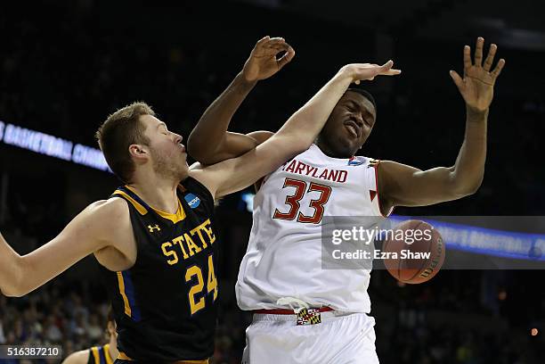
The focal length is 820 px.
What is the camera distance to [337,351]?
12.7ft

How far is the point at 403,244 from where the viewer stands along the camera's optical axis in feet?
15.8

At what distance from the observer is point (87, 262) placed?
16.5 m

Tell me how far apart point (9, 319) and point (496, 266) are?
35.1ft

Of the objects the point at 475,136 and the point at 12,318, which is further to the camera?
the point at 12,318

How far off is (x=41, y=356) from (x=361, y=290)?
5.94 meters

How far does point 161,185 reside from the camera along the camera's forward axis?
3666 millimetres

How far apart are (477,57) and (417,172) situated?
2.28ft

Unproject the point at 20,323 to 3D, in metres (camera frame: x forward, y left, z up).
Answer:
(9.98, 3.07, -1.72)

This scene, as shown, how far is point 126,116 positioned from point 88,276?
1311cm

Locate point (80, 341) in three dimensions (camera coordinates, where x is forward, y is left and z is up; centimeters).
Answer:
(1088, 254, -211)

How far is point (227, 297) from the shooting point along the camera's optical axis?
17.1 meters

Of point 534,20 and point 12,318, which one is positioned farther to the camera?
point 534,20

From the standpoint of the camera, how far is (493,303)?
57.1ft

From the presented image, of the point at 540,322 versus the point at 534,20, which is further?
the point at 534,20

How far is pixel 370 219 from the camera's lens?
411 centimetres

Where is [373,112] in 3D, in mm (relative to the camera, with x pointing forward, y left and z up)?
(4320, -532, 363)

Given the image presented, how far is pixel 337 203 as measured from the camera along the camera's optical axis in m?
4.07

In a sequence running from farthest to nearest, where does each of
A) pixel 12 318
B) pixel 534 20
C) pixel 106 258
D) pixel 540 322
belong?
pixel 534 20 > pixel 540 322 > pixel 12 318 > pixel 106 258

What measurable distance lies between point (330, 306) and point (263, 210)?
60 centimetres

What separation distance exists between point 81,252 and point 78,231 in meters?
0.09

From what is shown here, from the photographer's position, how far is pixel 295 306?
393cm

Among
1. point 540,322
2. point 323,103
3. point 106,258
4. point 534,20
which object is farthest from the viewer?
point 534,20
